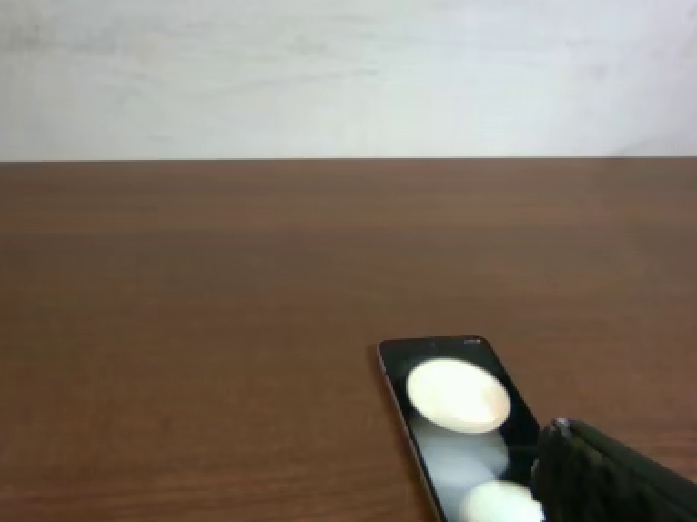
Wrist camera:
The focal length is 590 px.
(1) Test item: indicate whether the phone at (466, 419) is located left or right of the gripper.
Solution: right
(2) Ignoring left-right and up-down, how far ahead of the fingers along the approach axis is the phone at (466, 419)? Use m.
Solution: about 0.17 metres
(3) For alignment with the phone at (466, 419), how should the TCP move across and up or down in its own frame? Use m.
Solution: 0.10 metres right, 0.15 metres down
